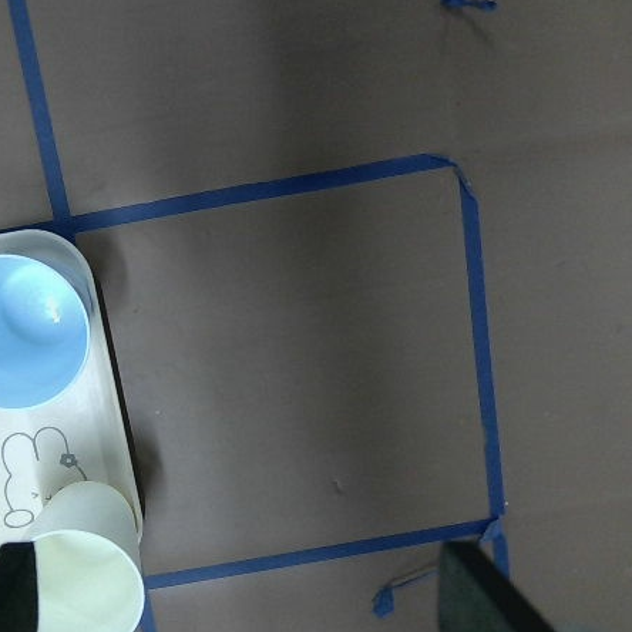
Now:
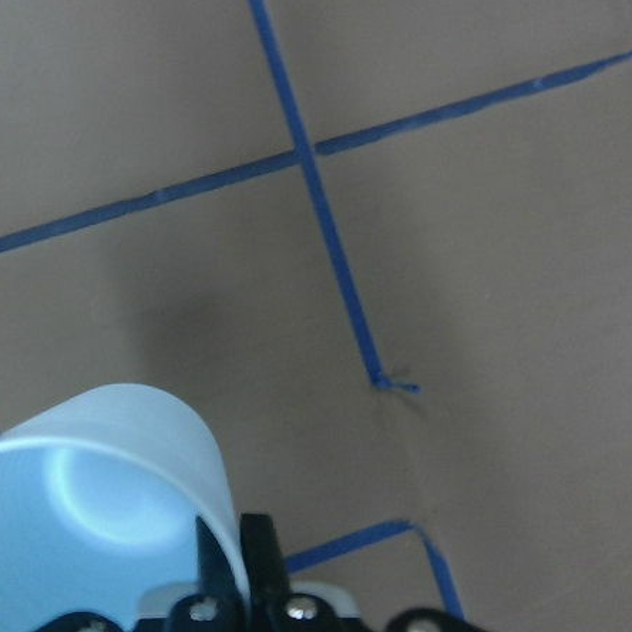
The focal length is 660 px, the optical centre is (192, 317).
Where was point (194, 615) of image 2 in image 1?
on the gripper
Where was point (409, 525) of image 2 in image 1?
[448, 162]
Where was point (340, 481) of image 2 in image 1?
[386, 104]
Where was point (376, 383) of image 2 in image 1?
[447, 3]
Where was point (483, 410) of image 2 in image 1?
[557, 49]
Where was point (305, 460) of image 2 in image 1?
[352, 75]
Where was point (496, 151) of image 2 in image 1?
out of view
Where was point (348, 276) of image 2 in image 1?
out of view
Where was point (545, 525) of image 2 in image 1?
[588, 183]
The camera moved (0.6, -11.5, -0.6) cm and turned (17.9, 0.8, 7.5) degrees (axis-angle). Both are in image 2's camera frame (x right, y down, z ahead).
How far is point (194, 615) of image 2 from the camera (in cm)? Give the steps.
Same point in image 1: it moves with the camera, so can't triangulate
Estimated depth ≈ 11.2 cm
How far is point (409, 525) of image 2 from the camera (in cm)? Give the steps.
Same point in image 1: (448, 162)
Lens distortion: small
Corrected for the turn = (448, 162) rotated by (-17.9, -0.8, -7.5) degrees = (422, 340)
Shift in y = 340 − 525 = -185 px
Pixels from centre = 340 − 317 = 23 px
Depth = (focal length × move down − pixels from centre × move ahead) ÷ shift = (660 × (-11.5) − 23 × (-0.6)) ÷ (-185) = (-7590 − (-13.8)) ÷ (-185) = -7576.2 ÷ (-185) = 41.0 cm
